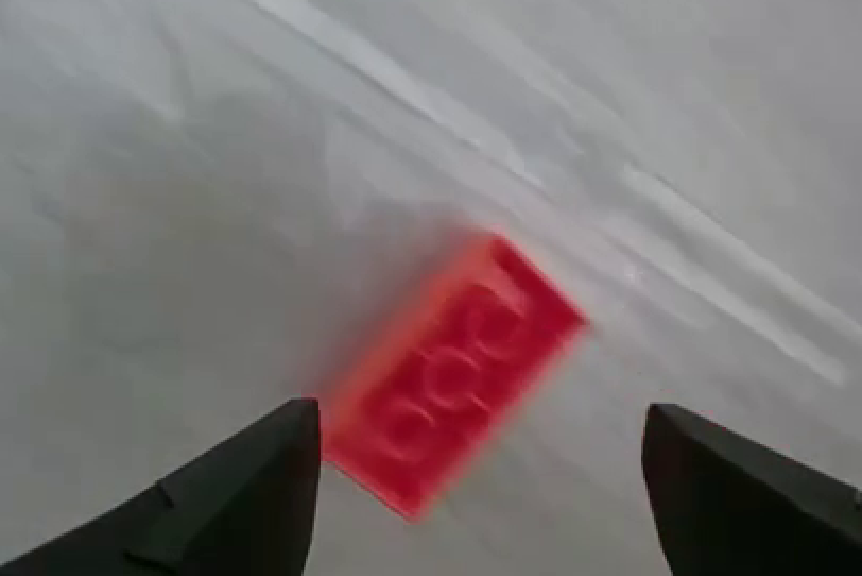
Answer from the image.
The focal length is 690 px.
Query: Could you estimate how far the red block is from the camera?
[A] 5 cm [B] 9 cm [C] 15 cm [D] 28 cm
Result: [C] 15 cm
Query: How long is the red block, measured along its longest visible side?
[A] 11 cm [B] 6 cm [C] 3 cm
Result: [B] 6 cm
